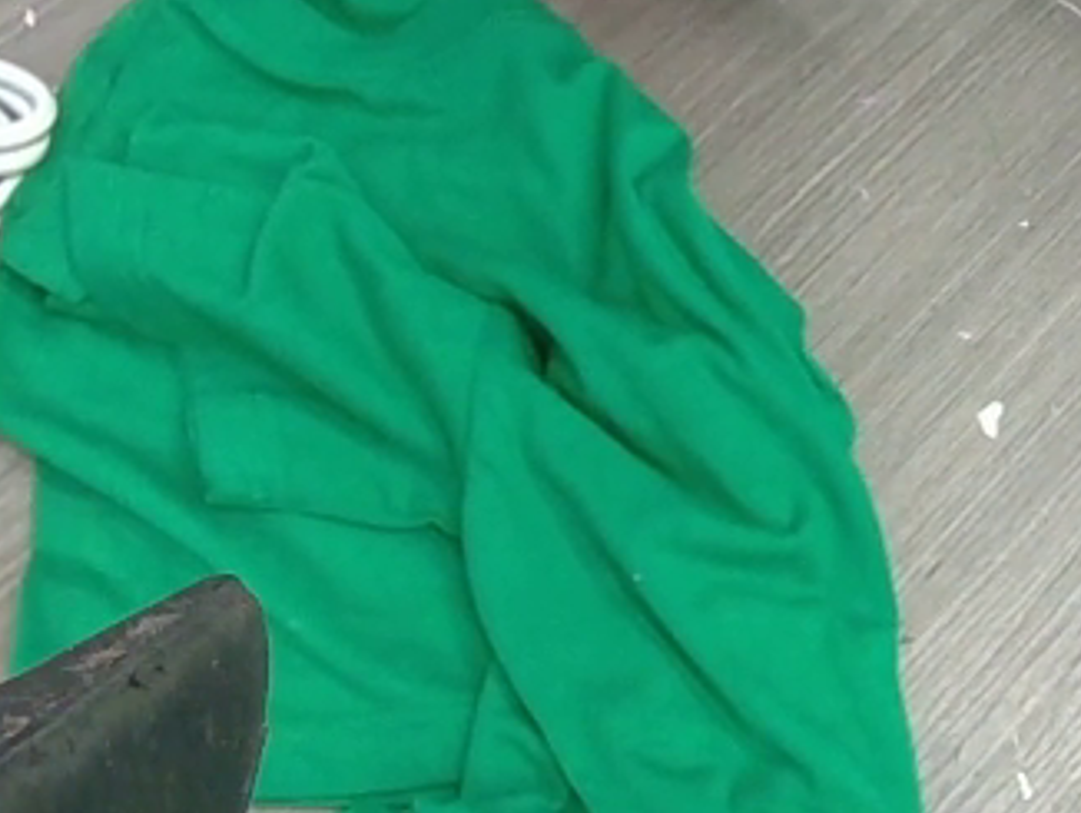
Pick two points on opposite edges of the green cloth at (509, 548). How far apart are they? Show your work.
Real size ~ 22.3 cm
Edge pixels: (20, 627), (862, 492)
Size in pixels = sqrt((862 - 20)**2 + (627 - 492)**2) = 853 px
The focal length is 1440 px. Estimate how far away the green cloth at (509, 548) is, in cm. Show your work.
Distance from the camera = focal length * real size / size in pixels = 1440 * 22.3 / 853 = 37.6 cm
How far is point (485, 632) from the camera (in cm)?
38.0
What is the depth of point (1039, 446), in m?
0.42
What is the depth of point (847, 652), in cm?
37.5
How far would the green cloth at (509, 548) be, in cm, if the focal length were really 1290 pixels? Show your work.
Distance from the camera = focal length * real size / size in pixels = 1290 * 22.3 / 853 = 33.7 cm
